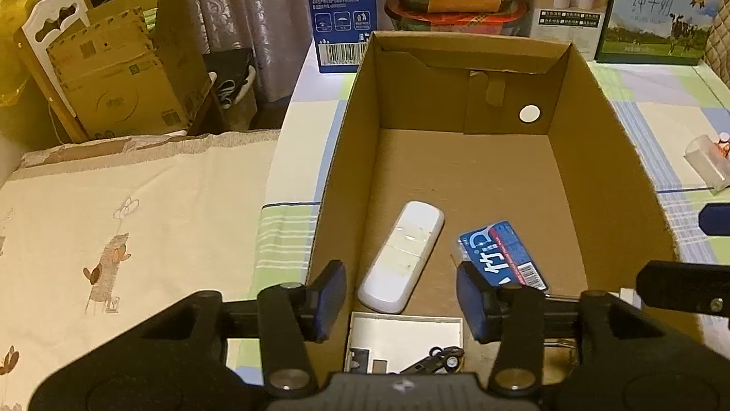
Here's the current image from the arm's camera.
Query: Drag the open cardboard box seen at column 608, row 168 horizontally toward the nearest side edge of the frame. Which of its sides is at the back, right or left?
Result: Left
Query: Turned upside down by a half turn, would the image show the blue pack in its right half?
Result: No
